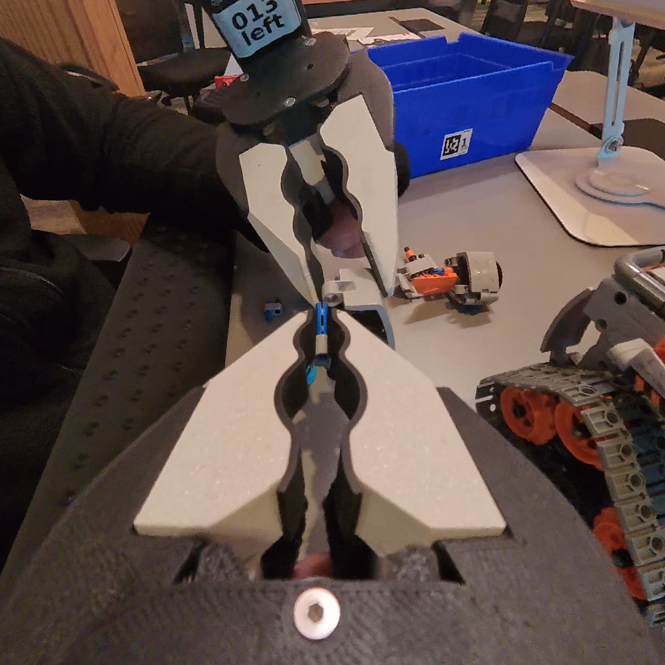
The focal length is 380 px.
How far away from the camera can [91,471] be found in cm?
21.1

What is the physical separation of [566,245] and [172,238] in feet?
1.273

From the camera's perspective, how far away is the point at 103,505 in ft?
0.210

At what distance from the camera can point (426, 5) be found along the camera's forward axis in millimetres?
3624

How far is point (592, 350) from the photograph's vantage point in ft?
0.660

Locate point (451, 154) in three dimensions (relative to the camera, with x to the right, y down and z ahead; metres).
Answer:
(0.149, -0.222, 0.498)

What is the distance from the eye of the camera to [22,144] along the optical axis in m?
0.328

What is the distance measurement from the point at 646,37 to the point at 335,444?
2.585 metres

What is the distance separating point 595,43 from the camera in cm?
239.0

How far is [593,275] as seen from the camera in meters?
0.349

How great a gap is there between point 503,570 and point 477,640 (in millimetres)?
14

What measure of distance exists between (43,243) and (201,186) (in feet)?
0.479

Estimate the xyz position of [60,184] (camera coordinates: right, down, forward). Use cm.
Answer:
(-26.3, -14.1, 36.9)

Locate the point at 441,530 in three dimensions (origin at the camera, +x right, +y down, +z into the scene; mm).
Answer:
(18, 33, 63)

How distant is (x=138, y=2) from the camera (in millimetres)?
2094

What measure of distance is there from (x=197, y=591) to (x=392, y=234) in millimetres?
142

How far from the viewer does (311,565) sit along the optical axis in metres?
0.190
